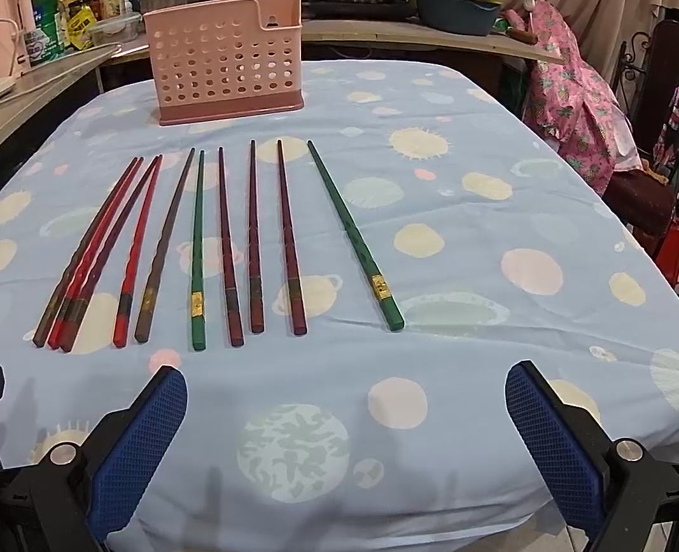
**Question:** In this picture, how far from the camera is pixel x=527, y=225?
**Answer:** 29.3 cm.

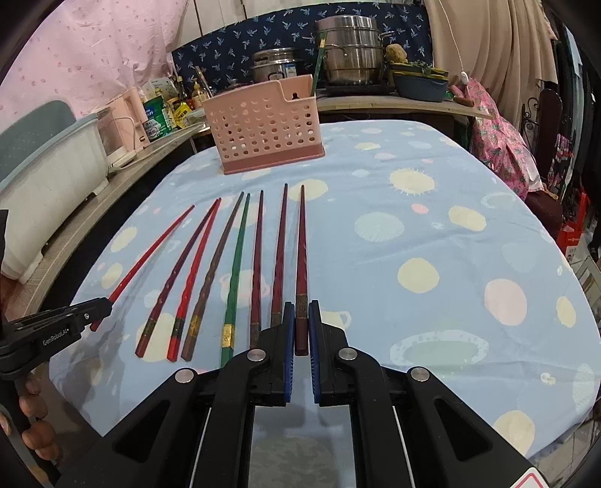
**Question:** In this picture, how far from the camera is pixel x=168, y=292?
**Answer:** 20.9 cm.

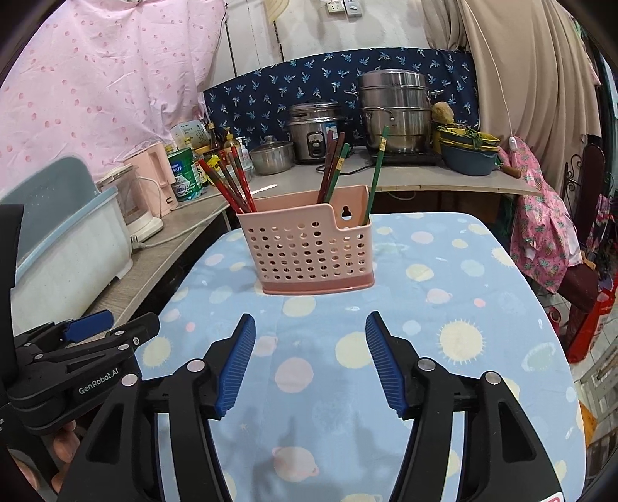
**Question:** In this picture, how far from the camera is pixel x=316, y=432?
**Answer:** 20.4 cm.

